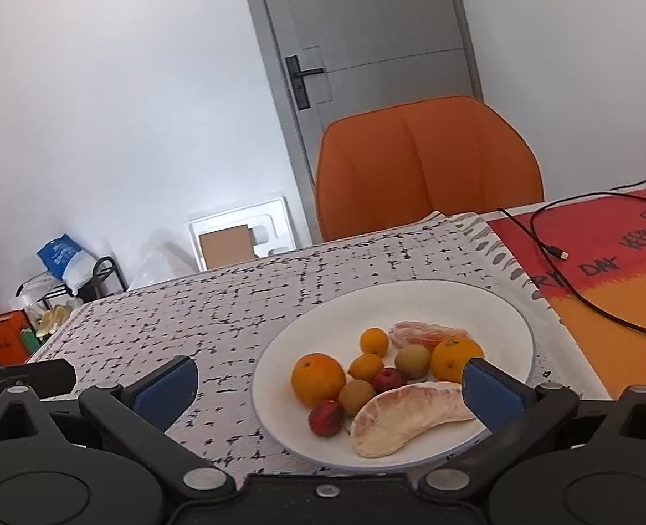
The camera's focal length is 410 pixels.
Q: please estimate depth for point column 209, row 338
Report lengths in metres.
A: Its depth is about 0.440 m.
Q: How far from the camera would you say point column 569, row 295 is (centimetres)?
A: I'd estimate 35.2 cm.
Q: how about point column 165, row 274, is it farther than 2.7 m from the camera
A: no
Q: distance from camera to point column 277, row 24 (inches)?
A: Somewhere near 60.0 in.
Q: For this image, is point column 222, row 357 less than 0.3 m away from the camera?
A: no
